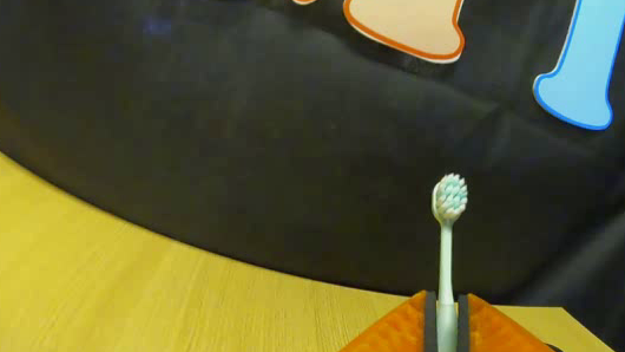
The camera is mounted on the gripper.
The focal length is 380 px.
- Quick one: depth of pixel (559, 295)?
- Around 50.2 centimeters.
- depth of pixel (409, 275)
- Around 47.3 centimeters.
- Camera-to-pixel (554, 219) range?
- Around 45.8 centimeters.
